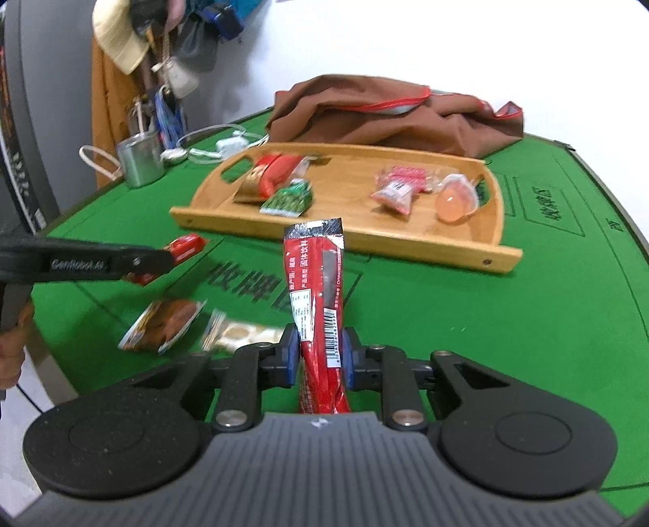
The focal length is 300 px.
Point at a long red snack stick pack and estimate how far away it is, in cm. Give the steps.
Pixel: (314, 246)
Edge pixels: (294, 317), (342, 315)
Apparent span = √((342 - 294)² + (317 - 315)²) = 48 px
Actual span ≈ 2.2 cm
Distance = focal length × actual span / apparent span = 300 × 2.2 / 48 = 13.8 cm
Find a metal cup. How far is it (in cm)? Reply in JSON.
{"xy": [138, 152], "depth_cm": 45.8}
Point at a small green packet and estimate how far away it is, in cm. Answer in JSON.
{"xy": [291, 200], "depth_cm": 31.3}
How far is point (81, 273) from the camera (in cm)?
12.2
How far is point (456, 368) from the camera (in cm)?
7.8
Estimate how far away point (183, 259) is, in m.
0.234
